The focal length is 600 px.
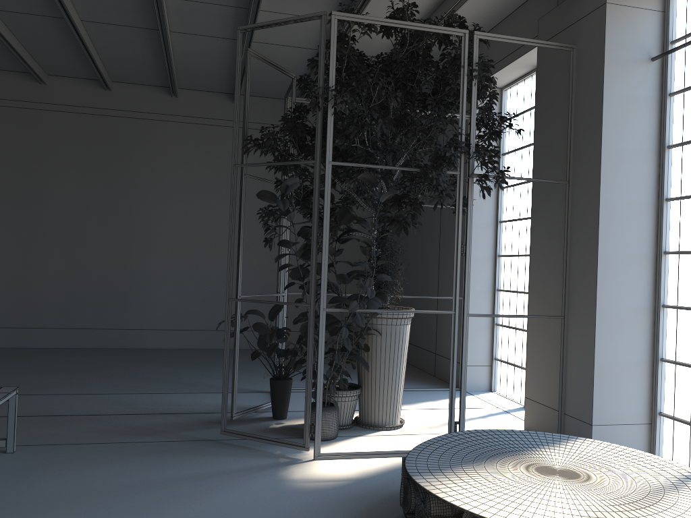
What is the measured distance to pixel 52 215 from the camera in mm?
9490

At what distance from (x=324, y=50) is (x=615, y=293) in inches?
116

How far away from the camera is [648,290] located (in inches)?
187

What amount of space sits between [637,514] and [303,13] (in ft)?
19.5

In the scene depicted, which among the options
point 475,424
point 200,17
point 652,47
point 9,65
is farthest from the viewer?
point 9,65

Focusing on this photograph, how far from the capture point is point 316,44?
25.4 feet

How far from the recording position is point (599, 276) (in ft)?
15.3

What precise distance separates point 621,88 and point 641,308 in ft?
5.73

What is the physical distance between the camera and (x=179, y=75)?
364 inches

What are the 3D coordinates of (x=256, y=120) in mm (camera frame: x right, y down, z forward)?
(-1529, -2372, 10235)

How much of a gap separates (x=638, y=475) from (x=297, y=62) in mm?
6879

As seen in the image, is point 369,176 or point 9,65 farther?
point 9,65

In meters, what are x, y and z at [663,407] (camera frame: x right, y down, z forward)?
(2.49, 1.16, 4.68)

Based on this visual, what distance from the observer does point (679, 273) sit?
459cm

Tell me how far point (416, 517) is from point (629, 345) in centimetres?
252

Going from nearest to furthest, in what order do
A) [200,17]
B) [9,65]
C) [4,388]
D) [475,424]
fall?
[4,388]
[475,424]
[200,17]
[9,65]

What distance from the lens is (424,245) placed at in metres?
8.90

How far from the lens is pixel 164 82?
965 cm

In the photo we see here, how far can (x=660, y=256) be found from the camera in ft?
15.5

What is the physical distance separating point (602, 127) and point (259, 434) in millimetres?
3760

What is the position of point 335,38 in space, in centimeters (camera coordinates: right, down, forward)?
(-8, -168, 457)

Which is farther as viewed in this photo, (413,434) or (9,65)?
(9,65)

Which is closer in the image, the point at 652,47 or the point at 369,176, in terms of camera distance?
the point at 369,176
